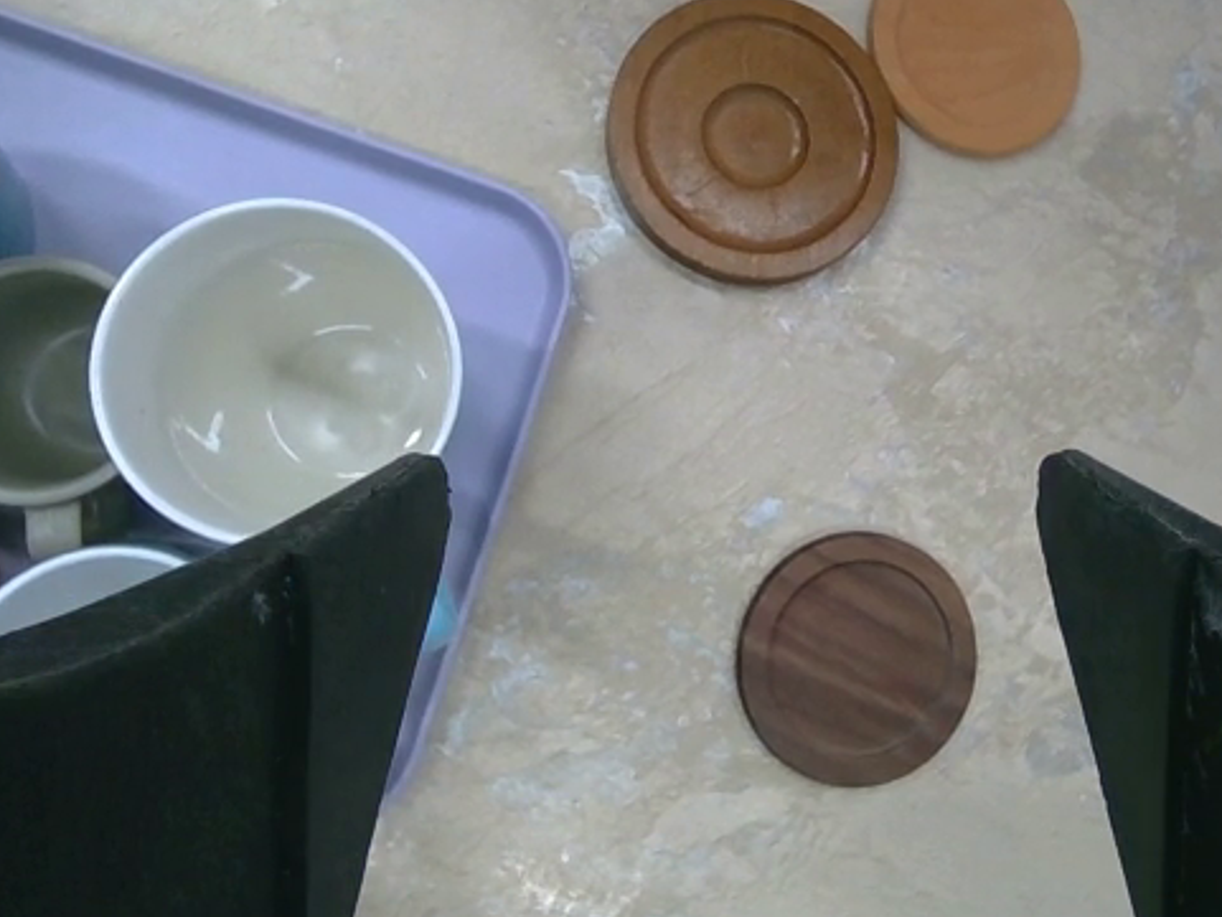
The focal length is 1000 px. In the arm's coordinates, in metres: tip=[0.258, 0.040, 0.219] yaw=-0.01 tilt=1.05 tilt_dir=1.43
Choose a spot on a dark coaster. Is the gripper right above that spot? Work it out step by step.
Dark coaster: pixel (857, 659)
Where the gripper would land: (618, 489)
Offset right in the picture ~ 0.086 m
Offset up in the picture ~ -0.060 m
Picture right, in the arm's axes = (cos(yaw), sin(yaw)) = (cos(-0.01), sin(-0.01)) = (1.000, -0.010)
Picture up, in the arm's axes = (-sin(yaw), cos(yaw)) = (0.010, 1.000)
Move = offset right * picture right + offset up * picture up = 0.086 * (1.000, -0.010) + (-0.060) * (0.010, 1.000) = (0.085, -0.061) m
Goal = tip + move = (0.258, 0.040) + (0.085, -0.061) = (0.343, -0.021) m
Distance to move = sqrt(0.085**2 + (-0.061)**2) = 0.105 m
Lined up (within 0.02 m)? 0.105 >= 0.02, so no
